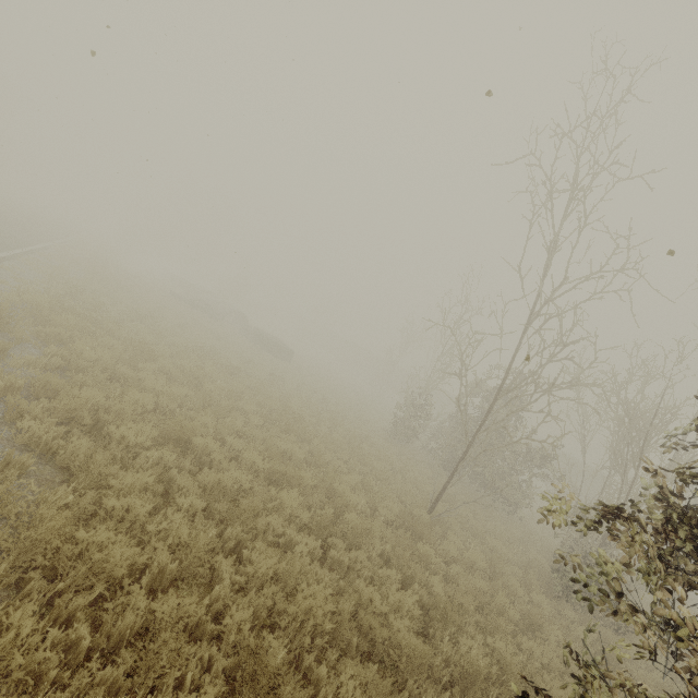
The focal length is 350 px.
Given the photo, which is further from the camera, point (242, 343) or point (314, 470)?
point (242, 343)

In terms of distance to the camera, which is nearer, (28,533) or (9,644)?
(9,644)

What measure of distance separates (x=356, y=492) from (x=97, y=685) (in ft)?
24.7

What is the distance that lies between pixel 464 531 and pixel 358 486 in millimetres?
4946

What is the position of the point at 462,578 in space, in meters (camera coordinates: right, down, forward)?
(2.72, 5.47, 8.32)

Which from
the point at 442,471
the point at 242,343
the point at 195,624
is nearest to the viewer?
the point at 195,624

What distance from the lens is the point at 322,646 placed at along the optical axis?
15.8ft

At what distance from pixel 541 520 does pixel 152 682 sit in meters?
4.07

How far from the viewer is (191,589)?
4551 mm

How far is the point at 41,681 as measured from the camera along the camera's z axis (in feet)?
9.45

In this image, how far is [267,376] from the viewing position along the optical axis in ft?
64.3

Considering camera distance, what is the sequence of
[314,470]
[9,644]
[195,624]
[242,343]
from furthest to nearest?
[242,343] > [314,470] > [195,624] > [9,644]

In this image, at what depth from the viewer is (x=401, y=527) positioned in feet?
31.5

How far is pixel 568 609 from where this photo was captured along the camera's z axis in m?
9.78

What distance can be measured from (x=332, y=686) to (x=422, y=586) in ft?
13.2

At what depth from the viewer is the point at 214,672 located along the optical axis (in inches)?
144

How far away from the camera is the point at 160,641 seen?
3453mm

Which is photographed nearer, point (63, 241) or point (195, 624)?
point (195, 624)

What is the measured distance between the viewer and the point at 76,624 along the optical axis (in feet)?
10.8

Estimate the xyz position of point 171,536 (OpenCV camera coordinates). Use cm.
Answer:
(-249, 262, 489)
